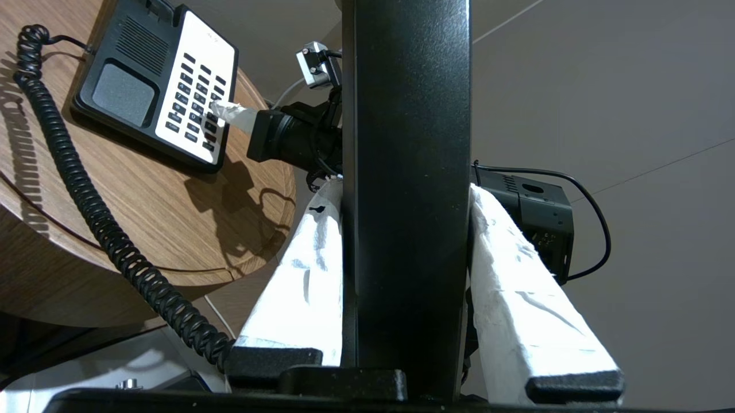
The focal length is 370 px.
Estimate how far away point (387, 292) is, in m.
0.111
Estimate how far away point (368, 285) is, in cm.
11.0
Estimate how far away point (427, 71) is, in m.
0.105
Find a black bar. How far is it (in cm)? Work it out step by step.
Location: (406, 45)
Endpoints: (343, 199), (468, 199)
Size in the image = 468 − 343 = 125 px
Actual size ≈ 3.7 cm
Distance from the camera = focal length × actual size ÷ size in the image = 370 × 3.7 ÷ 125 = 11.0 cm
